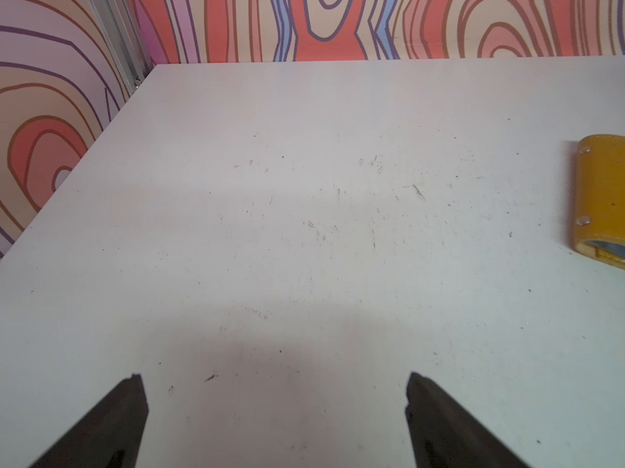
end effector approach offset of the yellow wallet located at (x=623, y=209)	11 centimetres.
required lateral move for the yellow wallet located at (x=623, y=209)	Right.
